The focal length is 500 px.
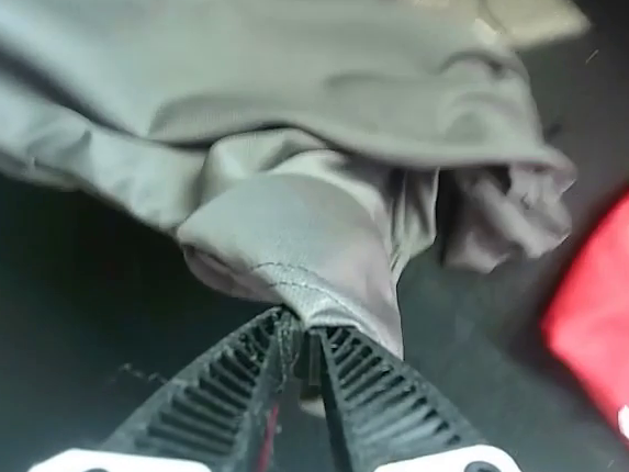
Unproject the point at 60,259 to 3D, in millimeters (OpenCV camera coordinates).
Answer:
(-144, 13, 286)

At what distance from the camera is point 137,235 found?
0.960 ft

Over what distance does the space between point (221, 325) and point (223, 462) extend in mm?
218

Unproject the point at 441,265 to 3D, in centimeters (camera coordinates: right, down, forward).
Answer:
(8.0, 1.8, 31.2)

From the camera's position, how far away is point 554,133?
12.78 inches

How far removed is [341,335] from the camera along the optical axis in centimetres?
11.7

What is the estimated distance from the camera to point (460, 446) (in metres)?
0.08

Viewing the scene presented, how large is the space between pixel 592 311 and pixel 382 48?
0.651ft

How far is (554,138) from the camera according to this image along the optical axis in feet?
1.06

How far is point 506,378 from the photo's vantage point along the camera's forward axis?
31.5cm

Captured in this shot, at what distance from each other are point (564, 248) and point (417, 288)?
0.10 m

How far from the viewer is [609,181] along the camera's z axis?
0.33 meters

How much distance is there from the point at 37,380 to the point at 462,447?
27.6 centimetres

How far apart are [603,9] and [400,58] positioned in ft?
0.58

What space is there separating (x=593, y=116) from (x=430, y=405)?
307 millimetres

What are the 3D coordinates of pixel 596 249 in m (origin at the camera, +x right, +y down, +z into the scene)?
(0.174, 0.008, 0.307)

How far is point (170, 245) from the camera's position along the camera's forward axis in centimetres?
29.5

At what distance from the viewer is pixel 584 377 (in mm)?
300
